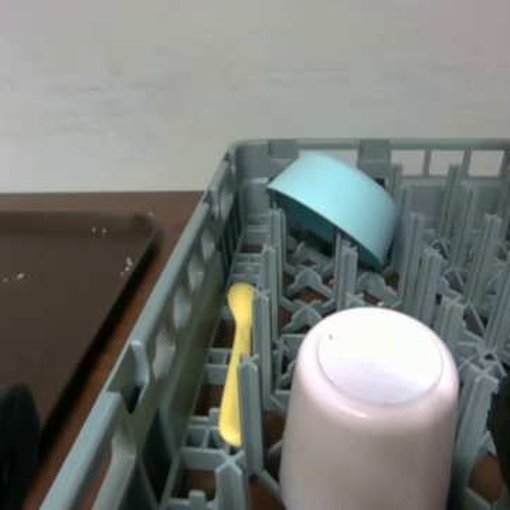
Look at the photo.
Seen from the wrist camera, the grey rack at (x=475, y=278) is offset from the fingertips by 17.6 centimetres right.
For the fingers to line up with the bowl at (x=330, y=197), the hand should shift 5.5 centimetres right.
Depth-wise, along the approach, the grey rack at (x=475, y=278) lies in front of the fingers by 25.8 centimetres.
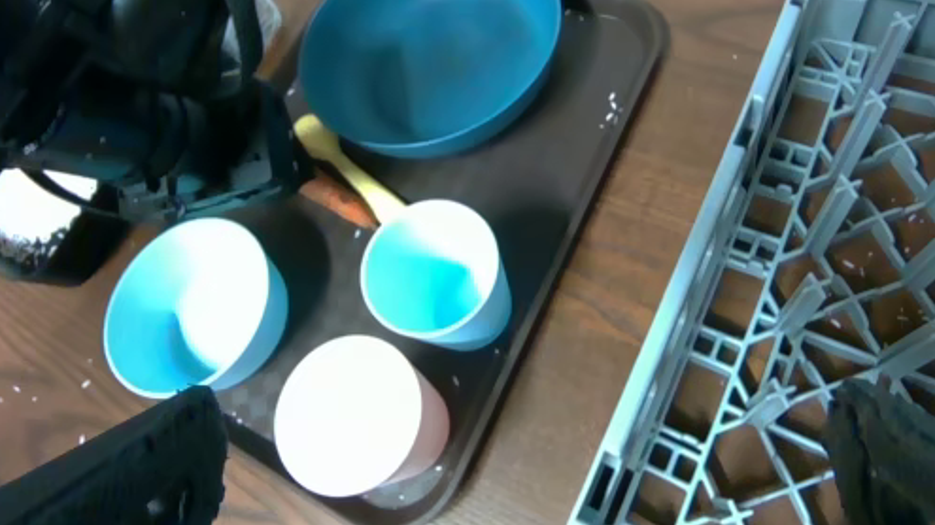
Seen from the wrist camera, the bowl at (x=199, y=306) is offset from the fingertips by 23.2 centimetres left.
For the fingers to line up with the black tray at (x=526, y=178), the hand should shift 0.6 centimetres right.
Depth-wise, along the approach, the black tray at (x=526, y=178) lies in front of the fingers by 33.4 centimetres.
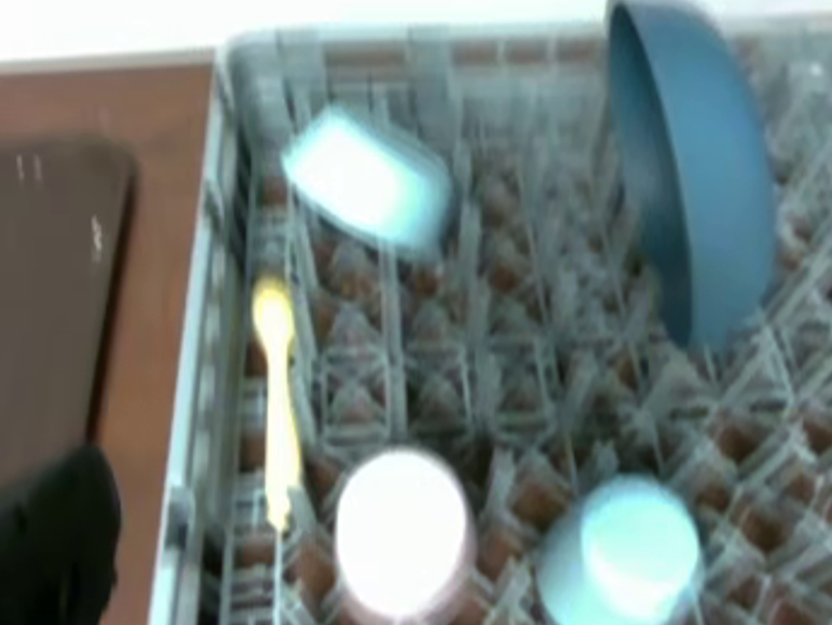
Seen from the wrist camera, the bowl at (x=683, y=112) is offset from the fingertips by 8.3 centimetres right.
Depth-wise, along the approach, the bowl at (x=683, y=112) lies in front of the fingers by 25.5 centimetres.
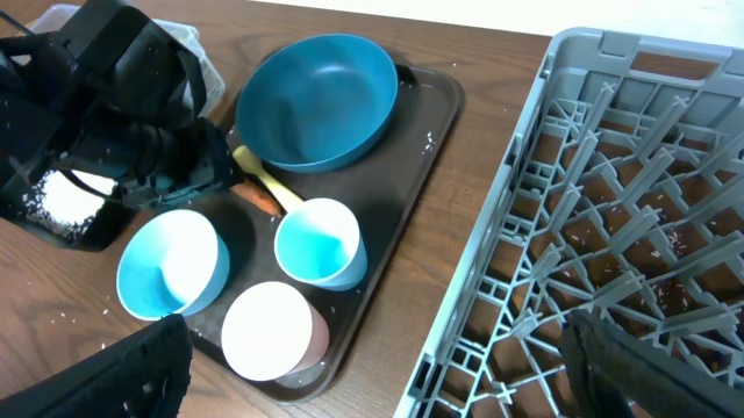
Seen from the wrist camera, the grey rack at (x=613, y=209) is offset from the fingertips by 23.1 centimetres right.
Depth-wise, along the approach, the grey rack at (x=613, y=209) lies in front of the fingers by 25.4 centimetres.
